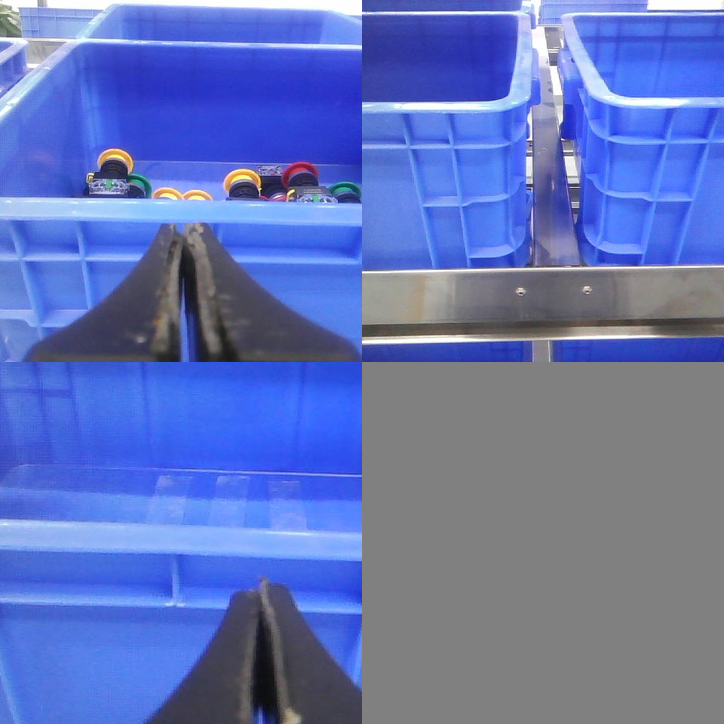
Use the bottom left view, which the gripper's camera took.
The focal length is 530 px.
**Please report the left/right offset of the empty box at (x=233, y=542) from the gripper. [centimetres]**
About 0.8 cm to the left, I think.

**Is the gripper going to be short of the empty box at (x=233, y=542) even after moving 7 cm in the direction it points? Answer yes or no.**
No

